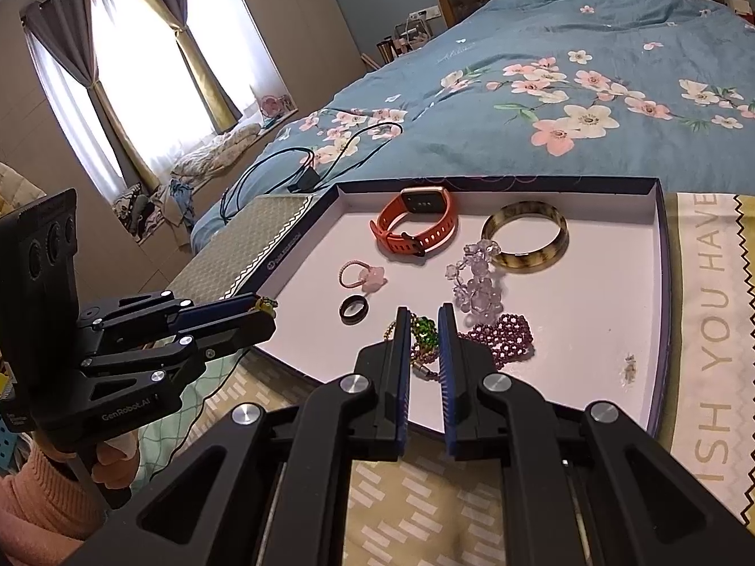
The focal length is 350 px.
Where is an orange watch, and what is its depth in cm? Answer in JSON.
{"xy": [414, 198], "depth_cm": 30.0}
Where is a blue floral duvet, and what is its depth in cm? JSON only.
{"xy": [616, 73], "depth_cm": 61.7}
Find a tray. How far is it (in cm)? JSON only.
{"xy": [600, 304], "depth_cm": 18.1}
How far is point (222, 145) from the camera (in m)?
1.949
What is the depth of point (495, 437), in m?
0.066
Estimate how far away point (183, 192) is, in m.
1.742
